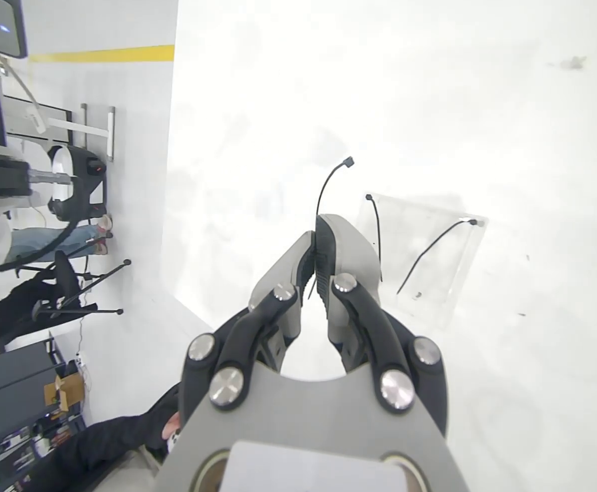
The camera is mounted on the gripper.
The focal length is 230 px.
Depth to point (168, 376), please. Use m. 2.033 meters
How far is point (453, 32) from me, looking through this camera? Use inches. 6.5 inches
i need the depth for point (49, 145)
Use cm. 241.4 centimeters
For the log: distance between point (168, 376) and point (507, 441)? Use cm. 239.8 centimeters
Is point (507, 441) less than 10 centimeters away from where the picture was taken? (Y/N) N
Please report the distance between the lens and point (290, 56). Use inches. 10.2 inches
